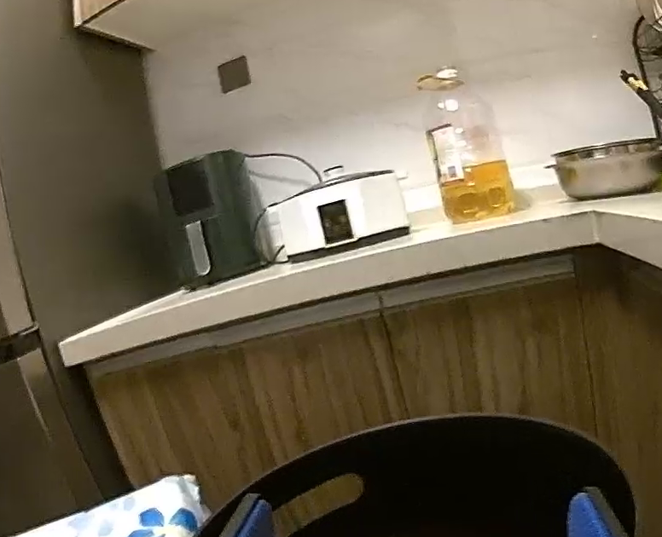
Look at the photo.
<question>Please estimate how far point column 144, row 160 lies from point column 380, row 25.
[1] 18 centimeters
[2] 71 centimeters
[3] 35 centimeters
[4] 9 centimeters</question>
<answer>2</answer>
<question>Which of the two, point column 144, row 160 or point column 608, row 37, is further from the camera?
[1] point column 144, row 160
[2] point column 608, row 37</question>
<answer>1</answer>
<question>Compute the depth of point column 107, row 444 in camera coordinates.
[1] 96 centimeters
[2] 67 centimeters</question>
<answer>1</answer>
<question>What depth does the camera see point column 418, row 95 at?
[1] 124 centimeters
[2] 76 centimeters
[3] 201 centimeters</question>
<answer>1</answer>
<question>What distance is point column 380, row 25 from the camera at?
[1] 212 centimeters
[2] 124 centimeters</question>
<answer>2</answer>
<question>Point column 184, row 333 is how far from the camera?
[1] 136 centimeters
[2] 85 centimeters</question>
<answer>2</answer>
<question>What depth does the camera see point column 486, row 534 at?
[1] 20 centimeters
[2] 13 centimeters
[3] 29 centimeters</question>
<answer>3</answer>
